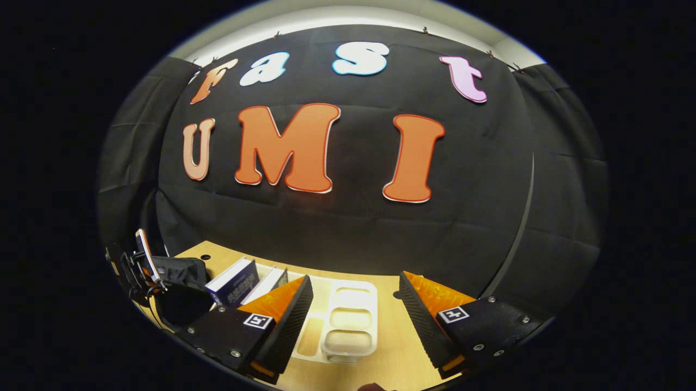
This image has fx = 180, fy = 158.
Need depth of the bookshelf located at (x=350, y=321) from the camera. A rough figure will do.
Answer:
25 centimeters
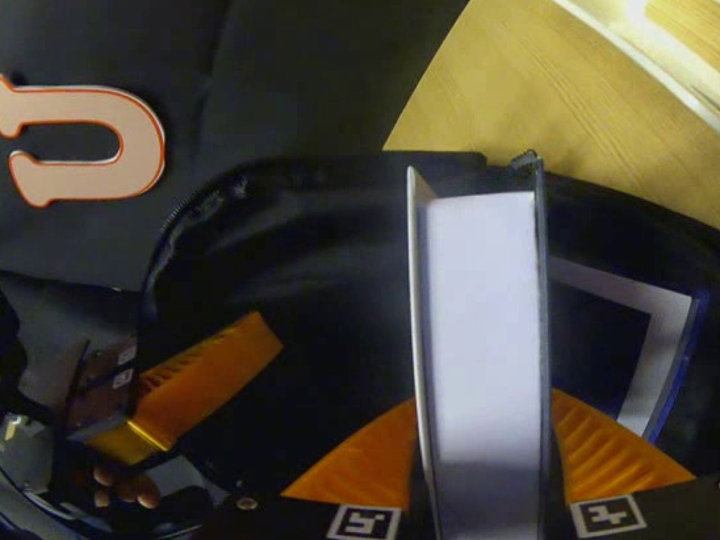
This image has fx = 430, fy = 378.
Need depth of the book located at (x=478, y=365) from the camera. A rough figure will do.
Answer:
11 centimeters
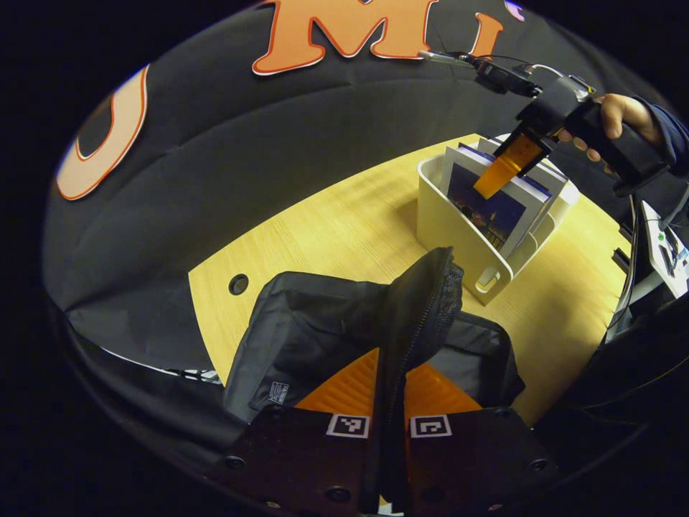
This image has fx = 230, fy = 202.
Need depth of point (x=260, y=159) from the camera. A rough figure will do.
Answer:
43 centimeters
